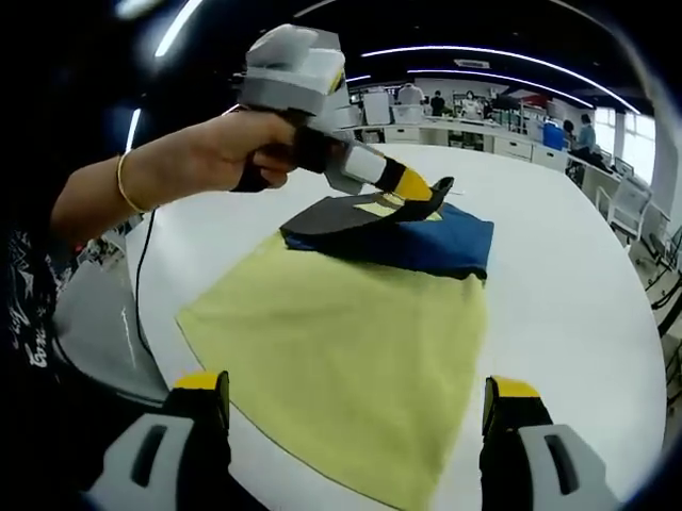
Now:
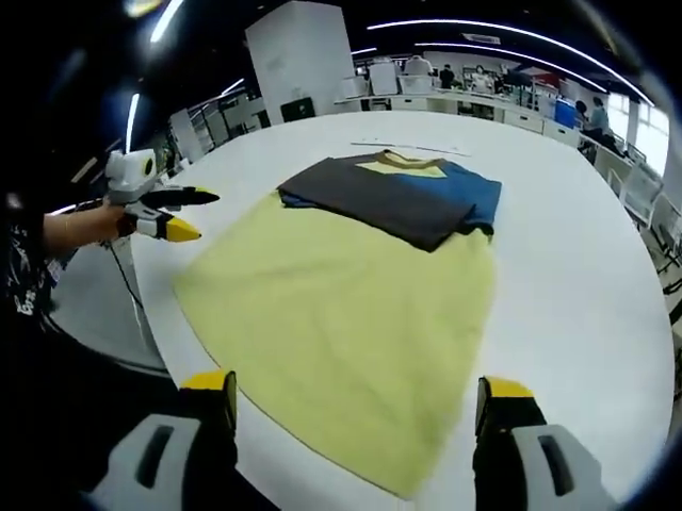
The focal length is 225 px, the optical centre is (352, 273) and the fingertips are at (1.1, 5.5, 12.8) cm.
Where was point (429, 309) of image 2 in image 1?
[430, 348]
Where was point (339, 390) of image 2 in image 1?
[347, 422]
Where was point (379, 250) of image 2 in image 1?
[381, 292]
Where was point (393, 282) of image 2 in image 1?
[396, 324]
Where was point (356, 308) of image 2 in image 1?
[361, 348]
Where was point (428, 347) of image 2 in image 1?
[429, 383]
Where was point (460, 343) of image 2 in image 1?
[457, 378]
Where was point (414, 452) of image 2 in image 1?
[418, 472]
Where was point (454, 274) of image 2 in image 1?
[451, 314]
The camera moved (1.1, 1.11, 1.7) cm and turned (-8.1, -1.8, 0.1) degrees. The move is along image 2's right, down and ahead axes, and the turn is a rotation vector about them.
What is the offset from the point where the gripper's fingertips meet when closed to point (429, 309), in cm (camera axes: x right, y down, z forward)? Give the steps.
Match in image 1: (430, 348)
Lens distortion: small
With the camera's turn undone = (430, 348) rotated by (8.1, 1.8, -0.1) degrees = (435, 315)
Shift in x = 435 - 429 = 6 px, too small to triangulate
Depth by eye ≈ 16.5 cm
Right of the camera ≈ 6.0 cm
Down from the camera ≈ 2.7 cm
From the fingertips = (right, down, depth) - fingertips = (6.0, 2.7, 16.5) - (1.1, 5.5, 12.8) = (4.9, -2.8, 3.7) cm
Would closing now pinch that exact spot? no
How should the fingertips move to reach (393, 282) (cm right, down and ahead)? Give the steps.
Match in image 1: (396, 324)
Lens distortion: too large to triangulate
Depth by eye ≈ 18.9 cm
Right of the camera = (x - centre x) * depth / focal length = (393 - 352) * 18.9 / 225 = 3.4 cm
Down from the camera = (y - centre y) * depth / focal length = (282 - 273) * 18.9 / 225 = 0.8 cm
From the fingertips = (right, down, depth) - fingertips = (3.4, 0.8, 18.9) - (1.1, 5.5, 12.8) = (2.3, -4.7, 6.1) cm
Would closing now pinch that exact spot? no
